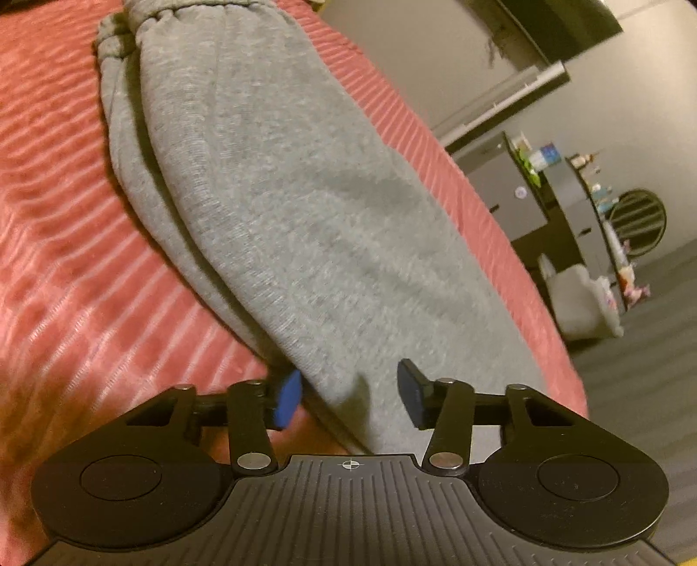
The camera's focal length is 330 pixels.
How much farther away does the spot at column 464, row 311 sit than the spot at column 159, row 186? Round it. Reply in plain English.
In this image, the spot at column 464, row 311 is behind the spot at column 159, row 186 by roughly 6 in.

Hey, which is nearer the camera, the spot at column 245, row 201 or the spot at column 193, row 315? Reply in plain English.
Of the two, the spot at column 245, row 201 and the spot at column 193, row 315, the one nearest the camera is the spot at column 193, row 315.

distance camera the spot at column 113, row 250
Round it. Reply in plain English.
The spot at column 113, row 250 appears at a camera distance of 5 in.

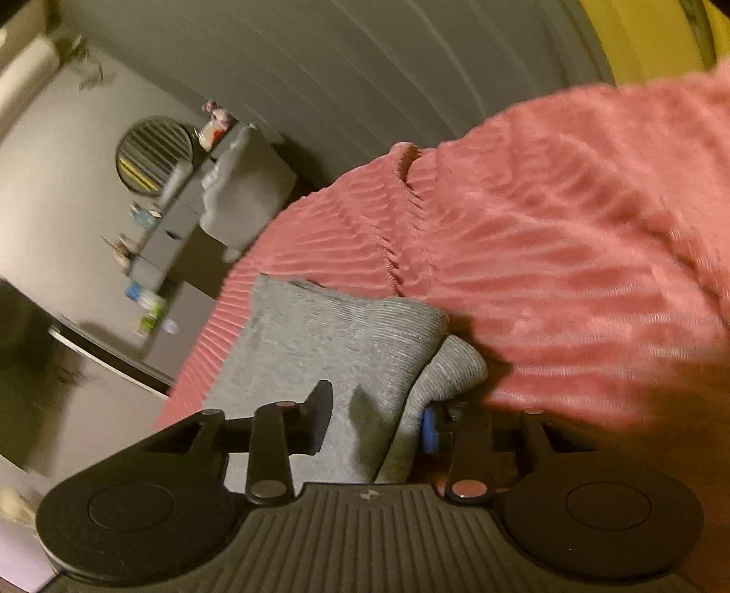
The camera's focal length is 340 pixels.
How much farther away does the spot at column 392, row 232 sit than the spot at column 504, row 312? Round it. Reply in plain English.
In this image, the spot at column 392, row 232 is behind the spot at column 504, row 312 by roughly 4 in.

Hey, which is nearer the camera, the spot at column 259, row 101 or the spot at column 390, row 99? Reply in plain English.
Of the two, the spot at column 259, row 101 and the spot at column 390, row 99, the one nearest the camera is the spot at column 390, row 99.

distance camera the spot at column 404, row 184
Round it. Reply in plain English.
The spot at column 404, row 184 appears at a camera distance of 10 in.

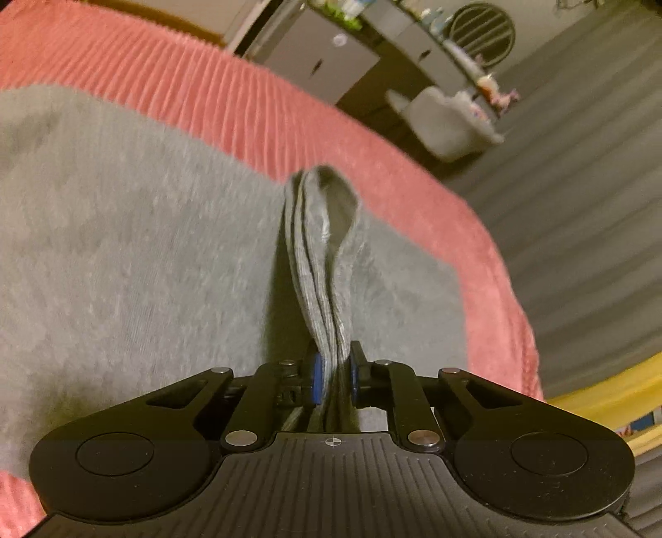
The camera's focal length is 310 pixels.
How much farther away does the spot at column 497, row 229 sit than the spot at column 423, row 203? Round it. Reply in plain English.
In this image, the spot at column 497, row 229 is behind the spot at column 423, row 203 by roughly 31 in.

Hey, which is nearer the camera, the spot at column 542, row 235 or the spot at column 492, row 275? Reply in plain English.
Of the two, the spot at column 542, row 235 and the spot at column 492, row 275, the one nearest the camera is the spot at column 492, row 275.

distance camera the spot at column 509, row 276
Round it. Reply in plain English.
The spot at column 509, row 276 appears at a camera distance of 50 in.

